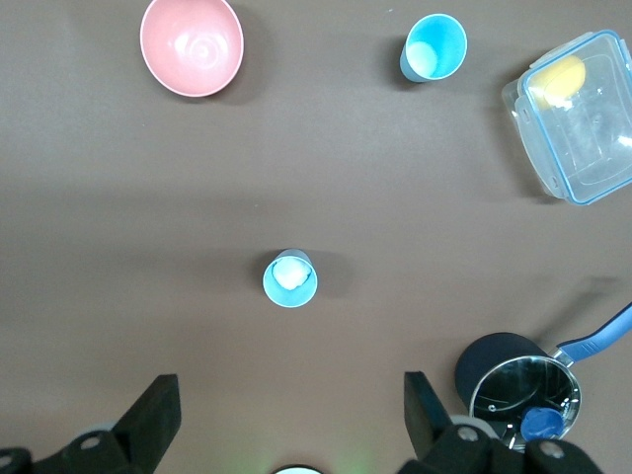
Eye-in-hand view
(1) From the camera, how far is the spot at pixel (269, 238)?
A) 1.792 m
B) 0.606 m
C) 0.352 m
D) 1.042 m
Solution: B) 0.606 m
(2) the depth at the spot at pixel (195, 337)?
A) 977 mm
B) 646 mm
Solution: B) 646 mm
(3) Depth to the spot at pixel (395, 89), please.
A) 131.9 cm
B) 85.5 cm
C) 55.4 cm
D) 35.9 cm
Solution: C) 55.4 cm
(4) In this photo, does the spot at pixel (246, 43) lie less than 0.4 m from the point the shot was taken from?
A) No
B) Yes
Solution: A) No
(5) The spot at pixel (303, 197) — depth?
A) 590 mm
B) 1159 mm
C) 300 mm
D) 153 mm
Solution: A) 590 mm
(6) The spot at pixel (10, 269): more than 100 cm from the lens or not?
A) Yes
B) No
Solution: B) No
